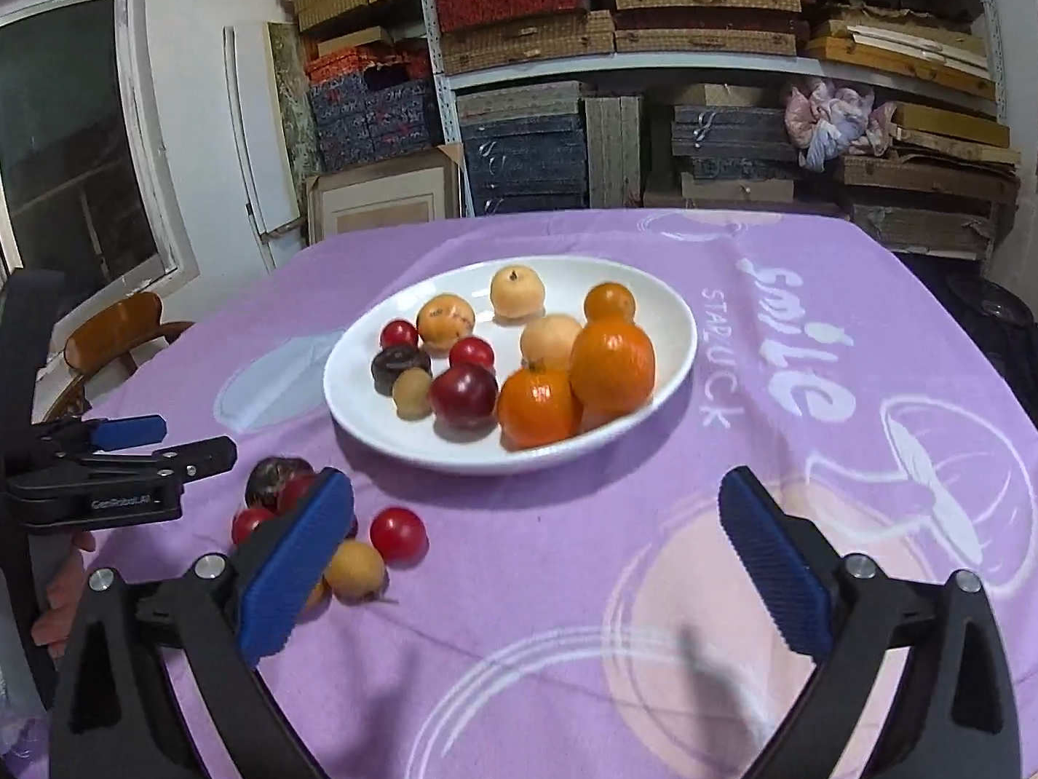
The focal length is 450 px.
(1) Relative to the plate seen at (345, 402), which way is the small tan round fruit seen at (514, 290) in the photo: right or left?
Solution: right
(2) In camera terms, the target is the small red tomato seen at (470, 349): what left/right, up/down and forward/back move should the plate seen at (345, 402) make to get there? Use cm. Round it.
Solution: right 8 cm, up 3 cm and forward 3 cm
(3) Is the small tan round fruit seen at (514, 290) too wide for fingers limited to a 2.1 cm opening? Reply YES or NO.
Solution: YES
